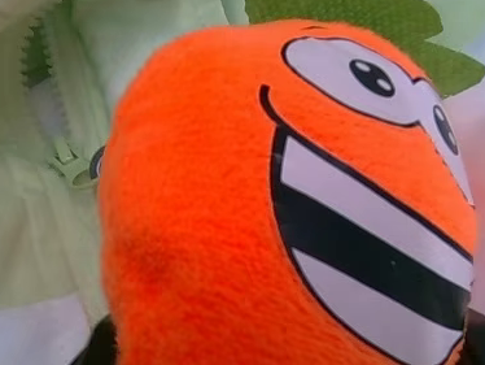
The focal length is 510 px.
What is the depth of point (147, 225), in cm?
6.4
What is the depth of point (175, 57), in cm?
7.6
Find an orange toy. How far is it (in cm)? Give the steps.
Position in the image: (289, 218)
Edge pixels: (109, 296), (468, 296)
Size in pixels = 468 − 109 = 359 px
Actual size ≈ 4.8 cm
Depth = focal length × actual size / size in pixels = 510 × 4.8 / 359 = 6.8 cm
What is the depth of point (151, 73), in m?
0.08
